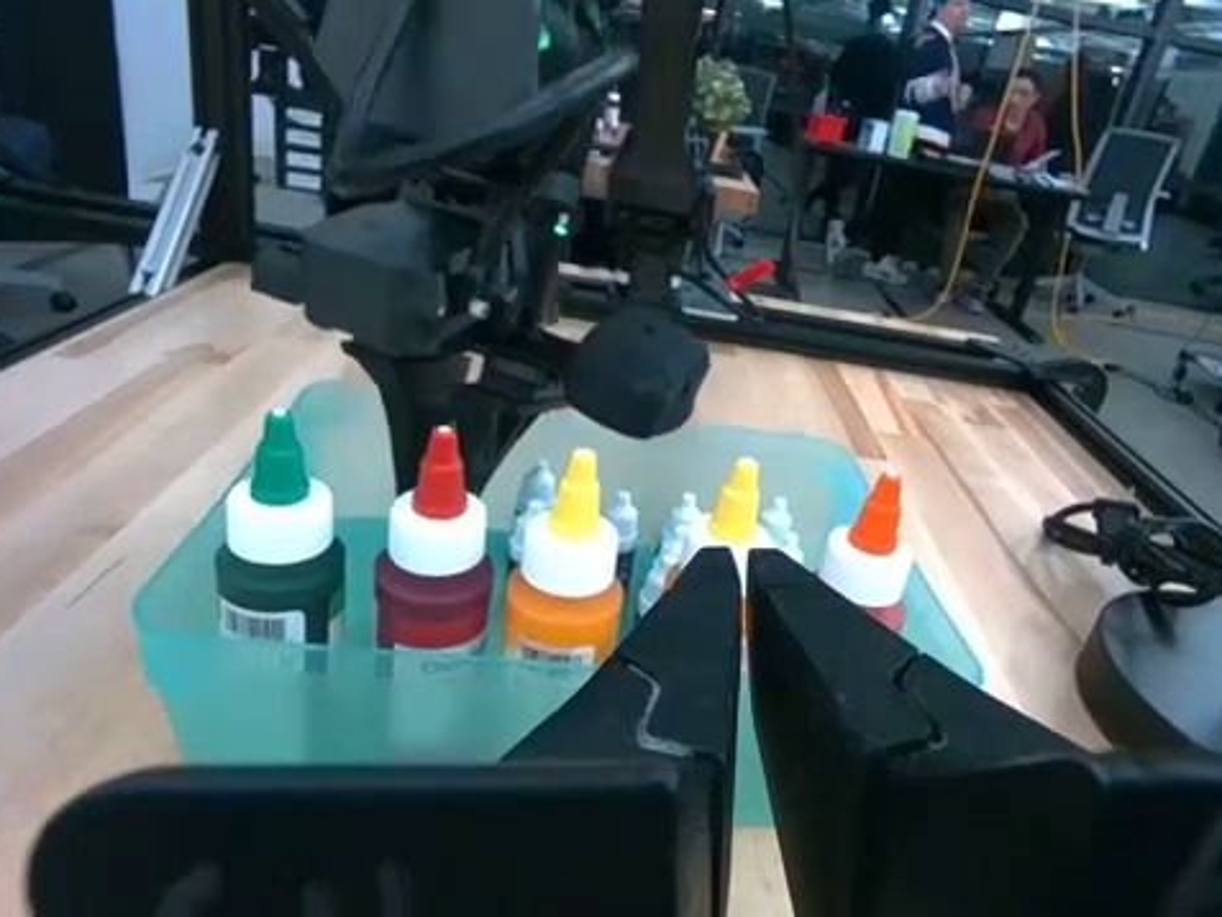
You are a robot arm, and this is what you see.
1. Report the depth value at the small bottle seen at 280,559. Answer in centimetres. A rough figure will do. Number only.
22
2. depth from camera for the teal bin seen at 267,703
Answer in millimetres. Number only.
219
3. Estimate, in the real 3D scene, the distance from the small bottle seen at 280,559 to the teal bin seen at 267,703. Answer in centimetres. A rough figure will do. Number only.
4
